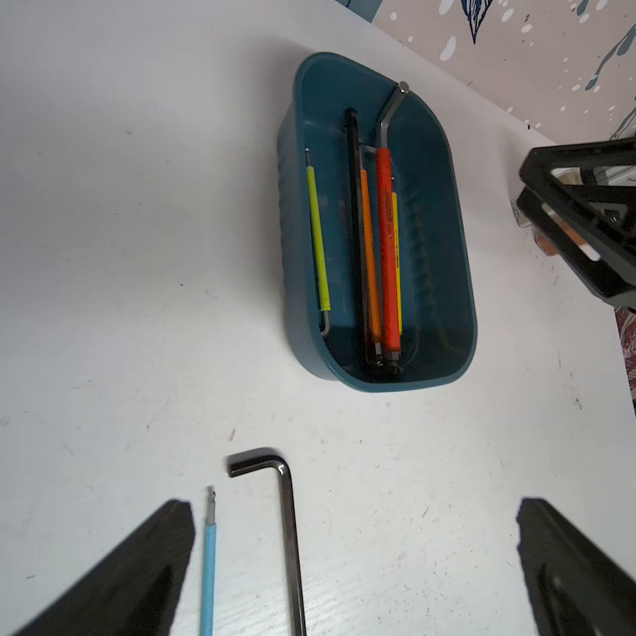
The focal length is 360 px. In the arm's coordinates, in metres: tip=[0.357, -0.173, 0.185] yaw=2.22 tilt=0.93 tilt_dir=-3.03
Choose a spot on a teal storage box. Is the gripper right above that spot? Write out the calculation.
Teal storage box: at (336, 85)
Spot straight below the gripper: (205, 461)
Offset right in the image ≈ 0.062 m
Offset up in the image ≈ 0.280 m
Image right, in the arm's axes = (cos(yaw), sin(yaw)) = (cos(2.22), sin(2.22)) = (-0.605, 0.797)
Image up, in the arm's axes = (-sin(yaw), cos(yaw)) = (-0.797, -0.605)
Move = offset right × image right + offset up × image up = 0.062 × (-0.605, 0.797) + 0.280 × (-0.797, -0.605) = (-0.261, -0.120) m
Goal = tip + move = (0.357, -0.173) + (-0.261, -0.120) = (0.096, -0.293) m
Length of the move = √((-0.261)² + (-0.120)²) = 0.287 m
Lined up (within 0.02 m)? 0.287 ≥ 0.02, so no
